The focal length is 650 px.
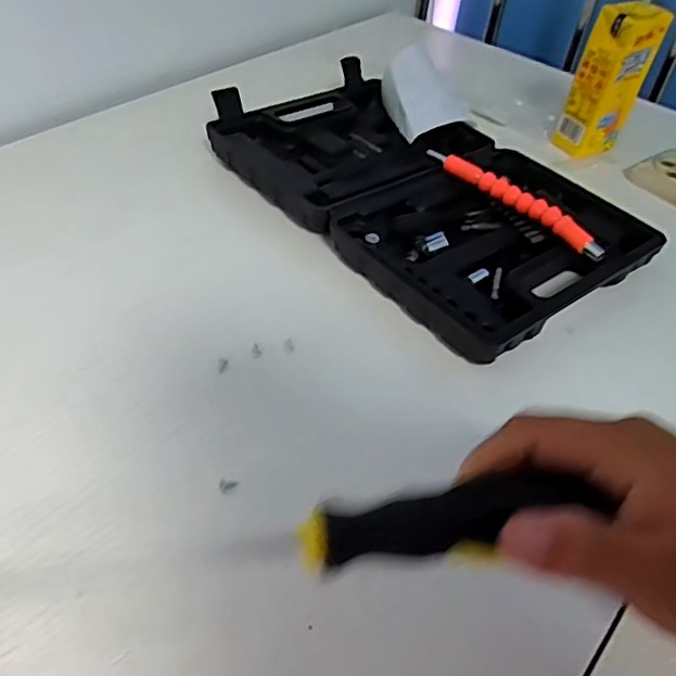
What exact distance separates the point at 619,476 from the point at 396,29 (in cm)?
90.2

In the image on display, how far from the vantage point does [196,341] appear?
42.3 cm

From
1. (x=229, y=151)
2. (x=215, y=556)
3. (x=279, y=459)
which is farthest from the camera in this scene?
(x=229, y=151)

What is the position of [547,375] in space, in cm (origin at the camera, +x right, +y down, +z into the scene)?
(29.0, 5.3, 90.8)

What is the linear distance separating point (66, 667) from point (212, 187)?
1.362ft

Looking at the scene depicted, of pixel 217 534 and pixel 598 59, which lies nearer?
pixel 217 534

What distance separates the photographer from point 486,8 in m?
0.977

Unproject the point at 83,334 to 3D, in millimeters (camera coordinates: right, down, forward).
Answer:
(-164, -2, 418)

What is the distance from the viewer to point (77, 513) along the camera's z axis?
33.3 cm

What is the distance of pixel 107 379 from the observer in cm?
39.4

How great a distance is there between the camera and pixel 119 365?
1.319ft

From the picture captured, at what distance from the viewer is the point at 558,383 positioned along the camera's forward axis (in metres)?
0.901

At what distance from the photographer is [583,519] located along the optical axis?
200mm

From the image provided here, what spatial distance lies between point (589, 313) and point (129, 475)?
0.633m

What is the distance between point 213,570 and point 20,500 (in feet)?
0.362

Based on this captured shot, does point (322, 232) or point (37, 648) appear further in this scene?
point (322, 232)

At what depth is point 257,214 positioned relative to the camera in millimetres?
563

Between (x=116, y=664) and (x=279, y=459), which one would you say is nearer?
(x=116, y=664)

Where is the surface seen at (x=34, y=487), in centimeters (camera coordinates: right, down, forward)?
(-16.1, 7.9, 34.3)

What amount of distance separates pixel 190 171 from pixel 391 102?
0.211 metres

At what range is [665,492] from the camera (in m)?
0.206

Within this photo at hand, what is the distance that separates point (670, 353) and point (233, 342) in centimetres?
55.2

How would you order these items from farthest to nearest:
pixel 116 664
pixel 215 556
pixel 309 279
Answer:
pixel 309 279 → pixel 215 556 → pixel 116 664
